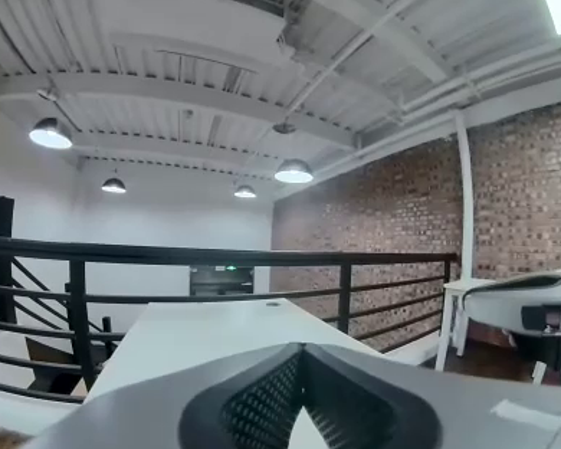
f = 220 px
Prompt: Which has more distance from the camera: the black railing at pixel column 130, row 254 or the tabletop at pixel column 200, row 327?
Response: The farther one is the black railing.

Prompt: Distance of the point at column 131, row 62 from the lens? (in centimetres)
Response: About 206.7 centimetres from the camera.

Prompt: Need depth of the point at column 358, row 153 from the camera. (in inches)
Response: 132.8 inches.

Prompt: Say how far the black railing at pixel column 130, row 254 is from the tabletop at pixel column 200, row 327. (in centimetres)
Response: Close to 51.3 centimetres.

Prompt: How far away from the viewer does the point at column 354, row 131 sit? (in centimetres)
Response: That's 356.4 centimetres.

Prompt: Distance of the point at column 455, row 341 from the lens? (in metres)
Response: That's 1.673 metres.

